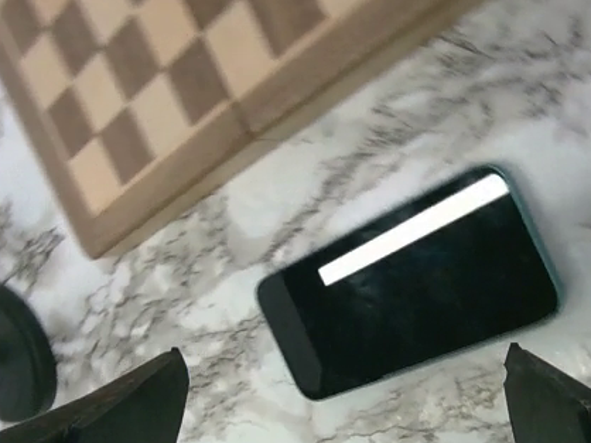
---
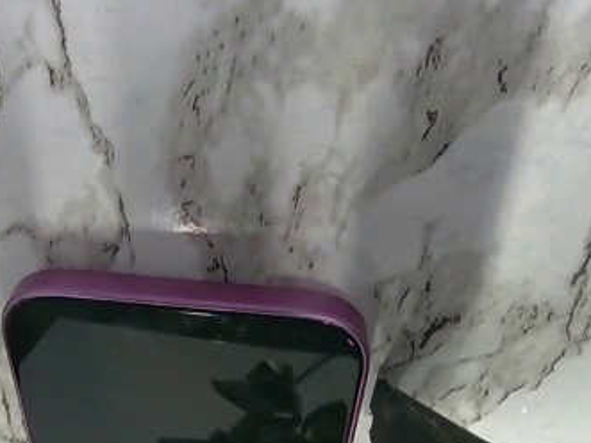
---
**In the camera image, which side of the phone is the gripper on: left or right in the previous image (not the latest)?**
Left

